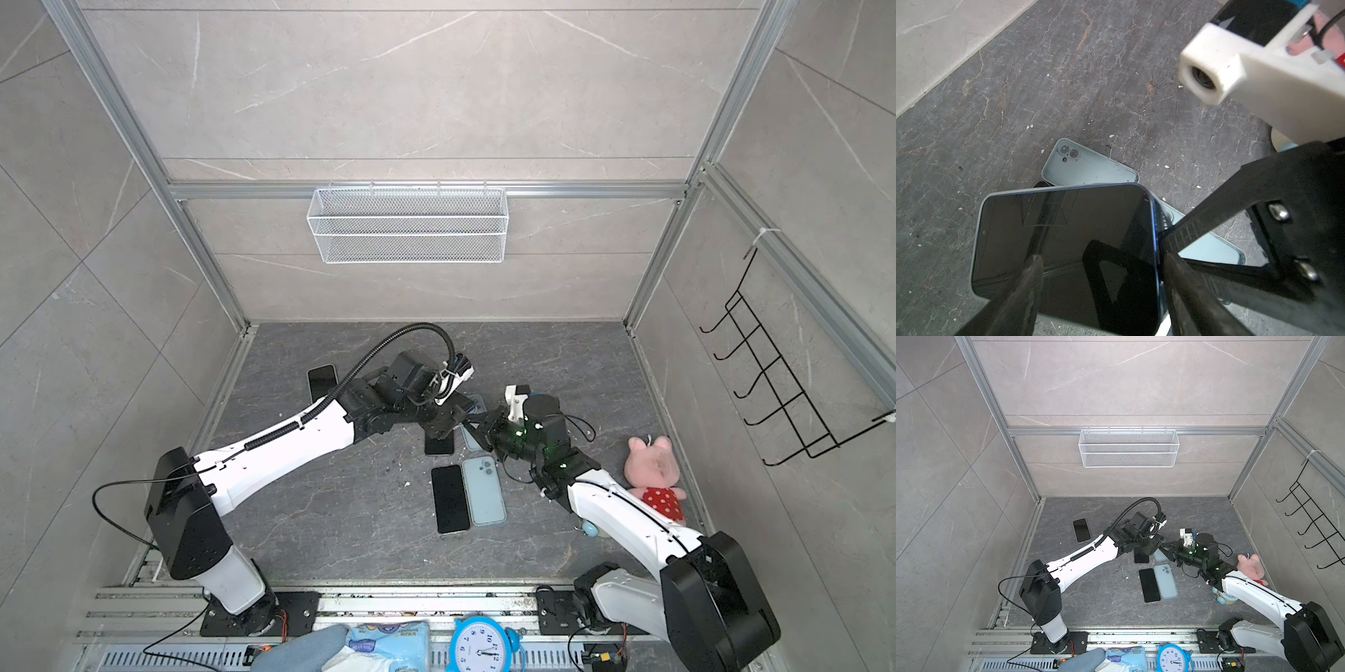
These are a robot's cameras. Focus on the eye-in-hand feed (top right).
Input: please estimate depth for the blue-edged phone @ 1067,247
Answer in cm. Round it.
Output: 12 cm
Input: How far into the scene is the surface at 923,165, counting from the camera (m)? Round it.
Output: 0.30 m
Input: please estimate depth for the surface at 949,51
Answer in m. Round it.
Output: 0.34 m
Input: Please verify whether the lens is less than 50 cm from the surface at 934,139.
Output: Yes
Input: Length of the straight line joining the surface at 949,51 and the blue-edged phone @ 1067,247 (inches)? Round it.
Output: 19 in
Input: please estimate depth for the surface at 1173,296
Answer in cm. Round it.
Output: 9 cm
